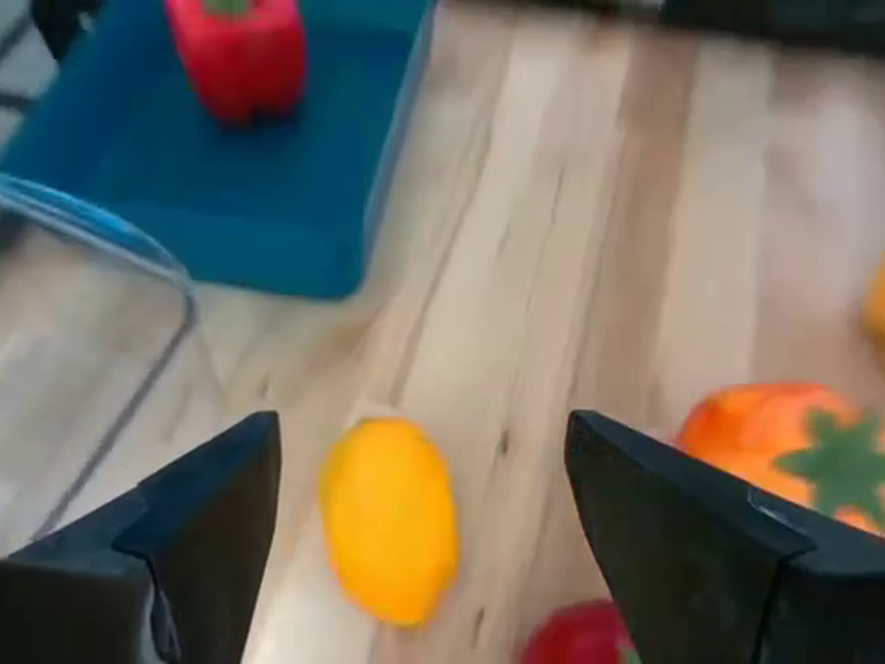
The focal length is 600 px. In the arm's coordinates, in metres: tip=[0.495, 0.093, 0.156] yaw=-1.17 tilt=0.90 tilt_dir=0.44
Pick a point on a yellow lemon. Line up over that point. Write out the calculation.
Yellow lemon: pixel (391, 517)
Where the gripper would land: (415, 565)
Error right in the image ≈ -0.008 m
Error up in the image ≈ 0.015 m
Image right, in the arm's axes = (cos(yaw), sin(yaw)) = (cos(-1.17), sin(-1.17)) = (0.390, -0.921)
Image up, in the arm's axes = (-sin(yaw), cos(yaw)) = (0.921, 0.390)
Move = error right × image right + error up × image up = -0.008 × (0.390, -0.921) + 0.015 × (0.921, 0.390) = (0.011, 0.013) m
Goal = tip + move = (0.495, 0.093) + (0.011, 0.013) = (0.506, 0.106) m
Distance to move = √(0.011² + 0.013²) = 0.017 m
Lined up to begin with (within 0.02 m)? 0.017 < 0.02, so yes
